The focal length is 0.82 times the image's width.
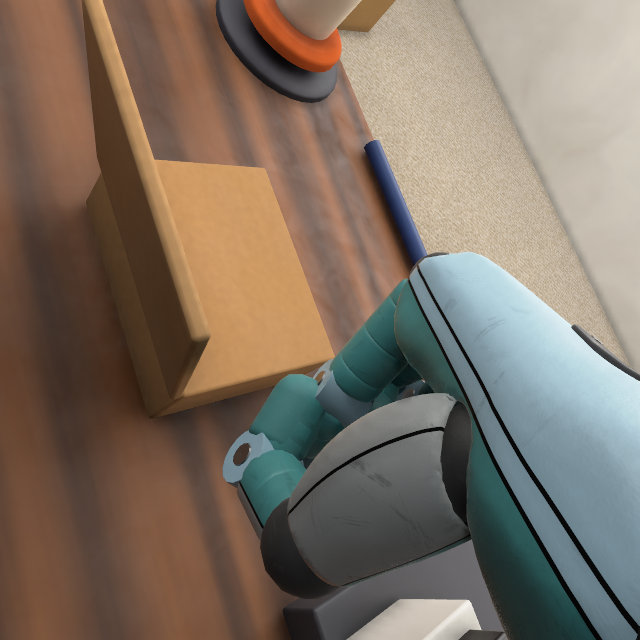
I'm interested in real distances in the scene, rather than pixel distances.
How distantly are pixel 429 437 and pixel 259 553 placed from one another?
22.4cm

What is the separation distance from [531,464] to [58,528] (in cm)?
22.6

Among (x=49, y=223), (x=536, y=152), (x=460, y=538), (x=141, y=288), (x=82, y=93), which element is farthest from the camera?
(x=536, y=152)

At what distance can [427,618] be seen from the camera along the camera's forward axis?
0.25 meters

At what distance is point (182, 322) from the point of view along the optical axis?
160mm

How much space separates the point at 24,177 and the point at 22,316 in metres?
0.08

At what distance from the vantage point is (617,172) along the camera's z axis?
2.44 meters

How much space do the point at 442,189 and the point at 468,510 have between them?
6.880 feet

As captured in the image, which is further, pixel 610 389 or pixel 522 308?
pixel 522 308

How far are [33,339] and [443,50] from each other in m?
2.77

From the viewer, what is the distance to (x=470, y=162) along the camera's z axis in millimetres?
2299

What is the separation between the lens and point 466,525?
0.313 feet

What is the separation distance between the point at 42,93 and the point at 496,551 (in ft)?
1.13

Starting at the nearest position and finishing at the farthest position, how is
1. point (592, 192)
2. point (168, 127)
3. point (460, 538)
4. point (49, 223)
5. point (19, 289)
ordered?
point (460, 538) < point (19, 289) < point (49, 223) < point (168, 127) < point (592, 192)

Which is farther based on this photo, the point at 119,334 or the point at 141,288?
the point at 119,334

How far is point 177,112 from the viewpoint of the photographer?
0.37m

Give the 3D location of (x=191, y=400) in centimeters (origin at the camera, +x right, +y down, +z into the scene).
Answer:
(-6.4, 4.0, 26.3)

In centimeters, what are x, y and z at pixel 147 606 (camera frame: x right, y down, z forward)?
(-7.9, 13.2, 24.4)

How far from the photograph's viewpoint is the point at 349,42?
81.01 inches

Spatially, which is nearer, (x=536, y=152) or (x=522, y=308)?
(x=522, y=308)

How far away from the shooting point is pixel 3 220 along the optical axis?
10.66 inches

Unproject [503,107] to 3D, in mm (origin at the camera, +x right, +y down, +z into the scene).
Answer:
(956, -1107, 2771)

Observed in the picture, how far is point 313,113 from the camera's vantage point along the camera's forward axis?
18.36 inches
